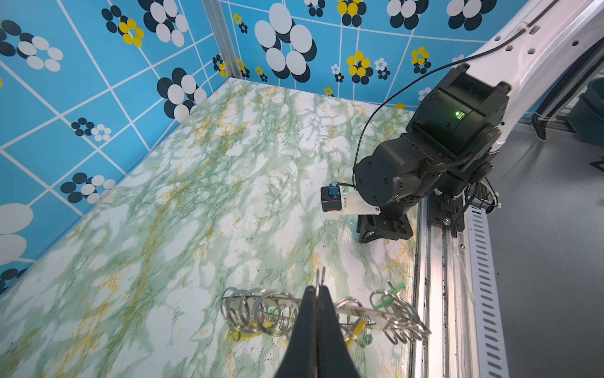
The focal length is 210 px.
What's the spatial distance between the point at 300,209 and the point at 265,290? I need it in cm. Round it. 17
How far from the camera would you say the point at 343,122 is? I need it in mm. 639
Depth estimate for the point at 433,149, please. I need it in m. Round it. 0.25
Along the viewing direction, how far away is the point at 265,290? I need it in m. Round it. 0.38
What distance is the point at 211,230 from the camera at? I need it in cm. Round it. 45
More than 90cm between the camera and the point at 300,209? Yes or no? no
